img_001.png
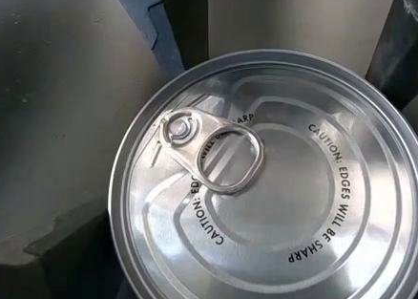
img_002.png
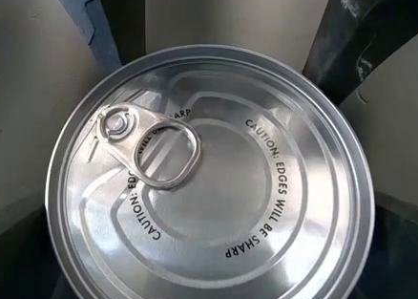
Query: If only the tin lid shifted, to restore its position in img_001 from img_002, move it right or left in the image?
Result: right
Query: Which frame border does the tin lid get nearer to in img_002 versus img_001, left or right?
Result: left
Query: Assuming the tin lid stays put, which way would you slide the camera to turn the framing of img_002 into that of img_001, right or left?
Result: left
